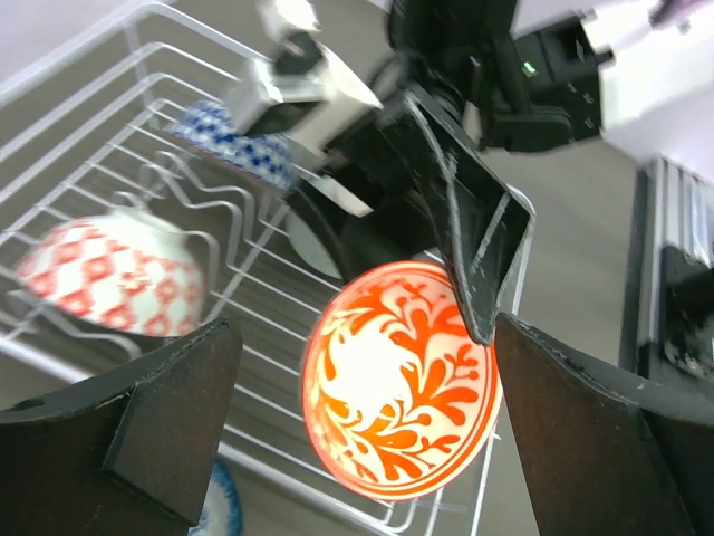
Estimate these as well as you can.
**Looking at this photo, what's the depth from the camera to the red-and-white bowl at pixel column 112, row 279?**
10.0 inches

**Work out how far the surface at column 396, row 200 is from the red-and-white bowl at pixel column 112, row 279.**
6.9 inches

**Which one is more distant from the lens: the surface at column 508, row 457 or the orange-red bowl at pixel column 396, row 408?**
the surface at column 508, row 457

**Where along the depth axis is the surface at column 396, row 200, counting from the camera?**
10.7 inches

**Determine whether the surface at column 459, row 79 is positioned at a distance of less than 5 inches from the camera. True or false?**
false

